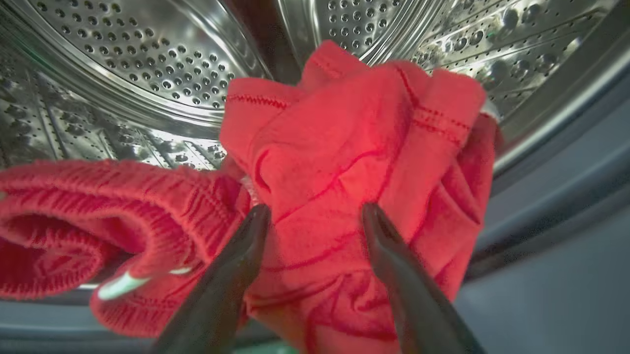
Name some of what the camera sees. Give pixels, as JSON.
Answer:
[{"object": "perforated steel drum", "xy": [148, 64]}, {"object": "bright red fabric clothes", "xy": [355, 148]}]

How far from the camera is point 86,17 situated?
0.767 feet

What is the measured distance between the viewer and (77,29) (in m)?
0.236

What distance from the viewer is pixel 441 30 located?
0.277 metres

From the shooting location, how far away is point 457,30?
256 millimetres
